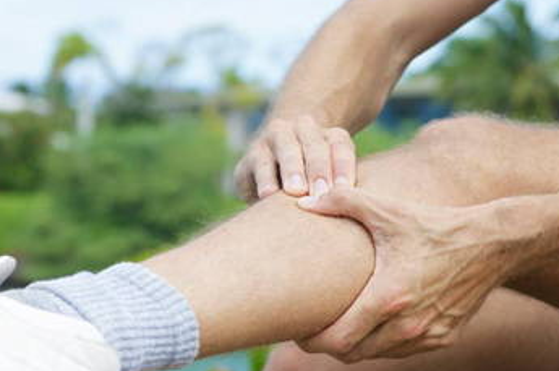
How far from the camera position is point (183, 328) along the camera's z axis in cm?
131

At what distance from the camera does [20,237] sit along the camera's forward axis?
2955cm

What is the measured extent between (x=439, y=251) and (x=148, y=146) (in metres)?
28.5

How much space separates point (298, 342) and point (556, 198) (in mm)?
362

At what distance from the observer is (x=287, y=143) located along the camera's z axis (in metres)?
1.66

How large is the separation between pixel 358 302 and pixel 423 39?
84 centimetres

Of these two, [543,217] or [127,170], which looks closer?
[543,217]

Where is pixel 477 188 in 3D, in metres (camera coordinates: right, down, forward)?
(0.25, 0.00, 1.50)

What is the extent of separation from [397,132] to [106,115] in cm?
1440

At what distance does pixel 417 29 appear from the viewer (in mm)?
2117

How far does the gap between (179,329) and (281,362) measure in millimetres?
582

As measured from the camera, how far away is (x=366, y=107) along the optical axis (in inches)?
81.2

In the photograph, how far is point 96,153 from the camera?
29.6 m

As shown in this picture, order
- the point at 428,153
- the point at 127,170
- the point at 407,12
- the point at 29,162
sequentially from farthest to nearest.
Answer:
the point at 29,162 → the point at 127,170 → the point at 407,12 → the point at 428,153

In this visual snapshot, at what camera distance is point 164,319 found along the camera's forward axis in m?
1.30

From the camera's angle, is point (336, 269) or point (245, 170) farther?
point (245, 170)

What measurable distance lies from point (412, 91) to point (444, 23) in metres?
32.9

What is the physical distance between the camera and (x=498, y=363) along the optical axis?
1831mm

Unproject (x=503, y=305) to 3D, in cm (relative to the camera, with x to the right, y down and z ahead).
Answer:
(35, 19, 184)

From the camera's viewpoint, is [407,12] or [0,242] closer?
[407,12]

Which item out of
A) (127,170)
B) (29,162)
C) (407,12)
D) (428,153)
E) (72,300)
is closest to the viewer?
(72,300)

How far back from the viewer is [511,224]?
1425 millimetres

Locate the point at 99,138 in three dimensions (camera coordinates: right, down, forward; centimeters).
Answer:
(-464, -121, 3044)
